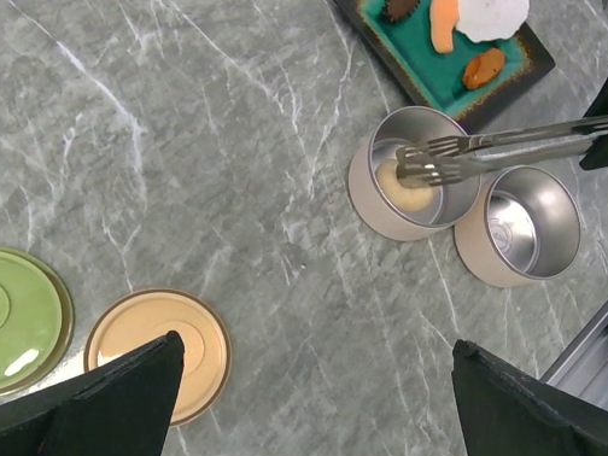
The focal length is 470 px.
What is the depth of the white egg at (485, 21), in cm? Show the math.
Actual size: about 7.7 cm
Edges: (459, 21), (525, 21)
Apparent size = 525 - 459 = 66 px
Distance = focal length * actual size / apparent size = 470 * 7.7 / 66 = 54.8 cm
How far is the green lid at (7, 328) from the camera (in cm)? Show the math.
Actual size: about 10.4 cm
Edges: (7, 251), (7, 390)
Apparent size = 390 - 251 = 139 px
Distance = focal length * actual size / apparent size = 470 * 10.4 / 139 = 35.2 cm
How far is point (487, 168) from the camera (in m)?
0.382
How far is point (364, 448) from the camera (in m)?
0.438
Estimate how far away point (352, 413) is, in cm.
43.8
